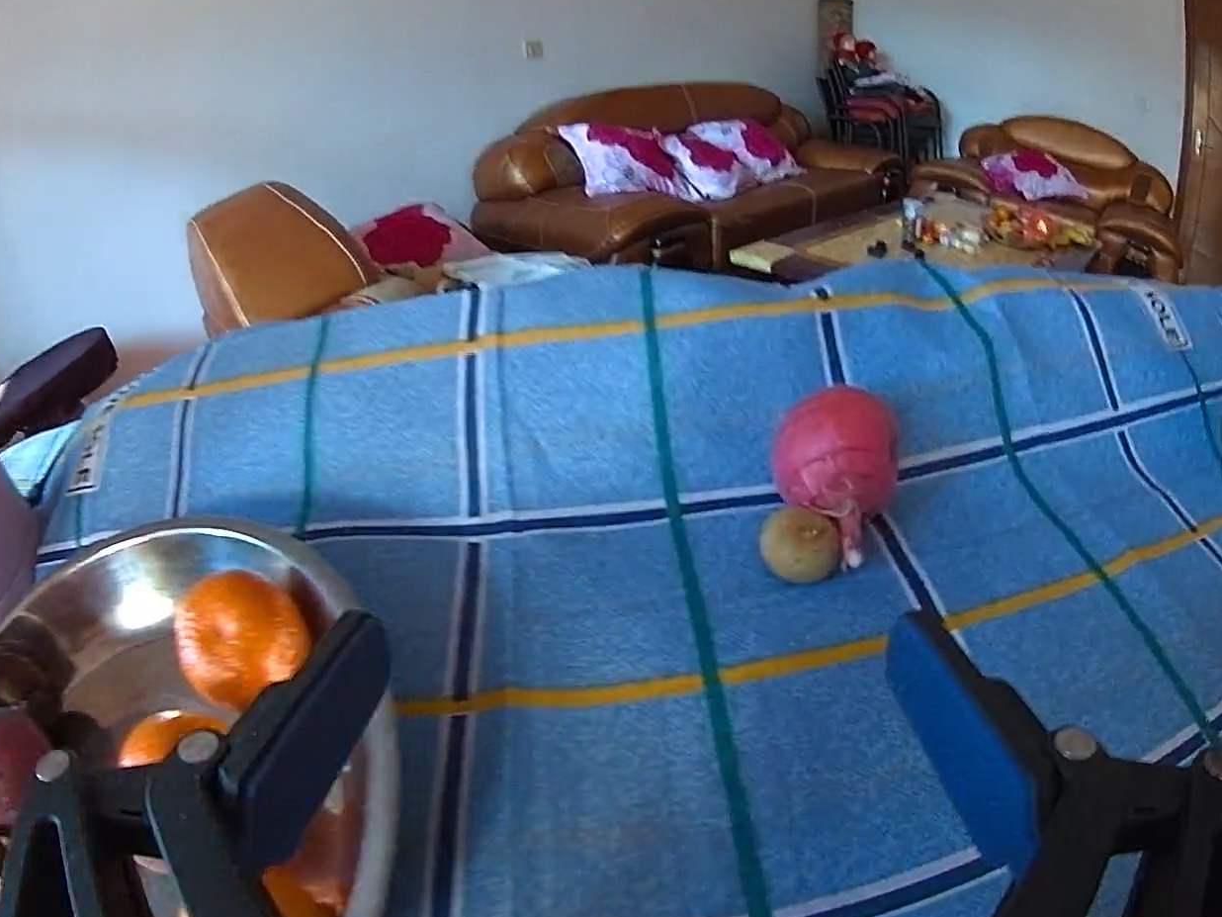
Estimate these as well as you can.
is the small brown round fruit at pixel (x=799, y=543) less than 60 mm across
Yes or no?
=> yes
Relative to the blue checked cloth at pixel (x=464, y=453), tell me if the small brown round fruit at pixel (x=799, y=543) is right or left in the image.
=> right
